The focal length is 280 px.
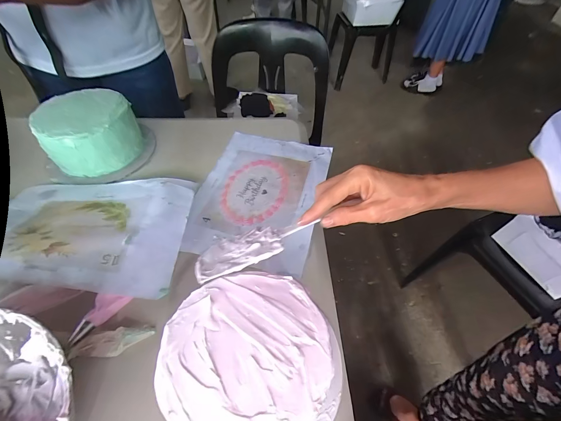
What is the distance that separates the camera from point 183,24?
6.218 ft

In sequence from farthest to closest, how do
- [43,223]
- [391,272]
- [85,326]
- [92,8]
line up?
[391,272]
[92,8]
[43,223]
[85,326]

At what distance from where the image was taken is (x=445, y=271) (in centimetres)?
112.4

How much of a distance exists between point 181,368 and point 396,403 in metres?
0.88

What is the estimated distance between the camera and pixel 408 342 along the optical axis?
3.322 feet

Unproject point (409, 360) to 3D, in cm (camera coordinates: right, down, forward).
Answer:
(44.6, 51.9, 97.3)

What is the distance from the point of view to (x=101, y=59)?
25.27 inches

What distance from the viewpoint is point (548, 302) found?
0.72 metres

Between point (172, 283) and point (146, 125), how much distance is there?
39.1 centimetres

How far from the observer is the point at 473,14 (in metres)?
1.45

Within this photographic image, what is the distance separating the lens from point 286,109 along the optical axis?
0.92 metres

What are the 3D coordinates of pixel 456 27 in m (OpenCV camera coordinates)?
(0.935, -0.971, 1.493)

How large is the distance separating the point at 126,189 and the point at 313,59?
0.92m

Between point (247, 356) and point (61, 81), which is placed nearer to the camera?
point (247, 356)

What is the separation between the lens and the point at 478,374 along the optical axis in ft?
1.77

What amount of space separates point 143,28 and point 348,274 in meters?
1.03

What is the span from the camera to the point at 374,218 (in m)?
0.28

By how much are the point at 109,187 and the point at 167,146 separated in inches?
7.84

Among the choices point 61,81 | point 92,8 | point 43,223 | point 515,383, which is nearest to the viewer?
point 43,223

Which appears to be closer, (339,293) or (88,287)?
(88,287)

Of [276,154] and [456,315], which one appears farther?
[456,315]

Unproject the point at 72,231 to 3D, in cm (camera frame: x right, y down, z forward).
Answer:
(-28.3, 2.8, 38.3)

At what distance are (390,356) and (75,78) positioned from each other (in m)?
1.22
